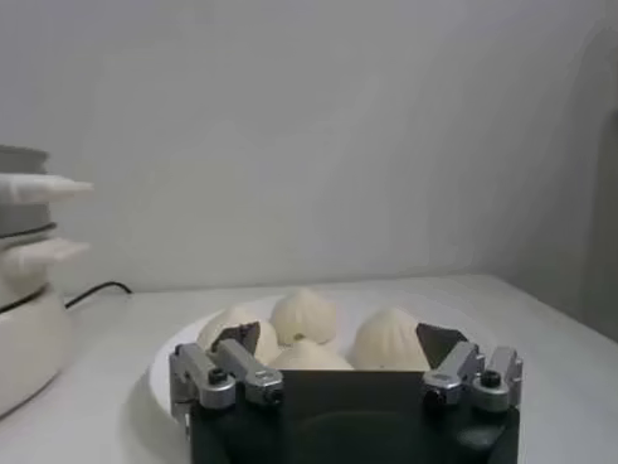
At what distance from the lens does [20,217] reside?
366 millimetres

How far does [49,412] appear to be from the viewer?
374mm

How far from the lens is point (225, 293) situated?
2.241 feet

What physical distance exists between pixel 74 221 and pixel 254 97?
35.0cm

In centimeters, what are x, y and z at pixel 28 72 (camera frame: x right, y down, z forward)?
(-41.9, -23.8, 62.4)

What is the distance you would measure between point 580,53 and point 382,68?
0.356 meters

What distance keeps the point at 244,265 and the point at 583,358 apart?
1.617ft

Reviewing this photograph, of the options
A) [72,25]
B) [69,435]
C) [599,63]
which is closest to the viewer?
[69,435]

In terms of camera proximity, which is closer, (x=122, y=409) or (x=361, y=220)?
(x=122, y=409)

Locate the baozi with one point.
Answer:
(300,318)

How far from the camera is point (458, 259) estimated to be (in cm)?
74.4

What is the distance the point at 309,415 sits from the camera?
0.441 feet

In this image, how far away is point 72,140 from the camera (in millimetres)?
648

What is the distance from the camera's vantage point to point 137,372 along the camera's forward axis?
1.433ft

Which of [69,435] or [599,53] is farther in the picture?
[599,53]

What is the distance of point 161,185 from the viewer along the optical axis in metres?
0.671

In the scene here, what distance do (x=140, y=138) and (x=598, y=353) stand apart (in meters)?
0.680

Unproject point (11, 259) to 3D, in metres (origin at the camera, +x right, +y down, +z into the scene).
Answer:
(-0.250, 0.023, 0.352)
